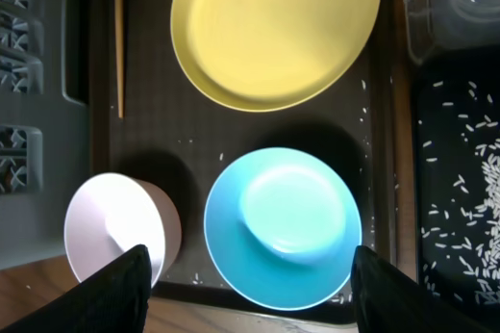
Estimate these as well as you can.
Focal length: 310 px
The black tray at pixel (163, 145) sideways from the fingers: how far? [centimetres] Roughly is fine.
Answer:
9 cm to the left
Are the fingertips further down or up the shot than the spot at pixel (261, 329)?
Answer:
up
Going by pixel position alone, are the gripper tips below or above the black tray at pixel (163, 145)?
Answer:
below
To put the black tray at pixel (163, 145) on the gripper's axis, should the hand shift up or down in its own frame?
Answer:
down
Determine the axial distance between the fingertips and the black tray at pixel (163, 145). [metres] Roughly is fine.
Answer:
about 0.23 m
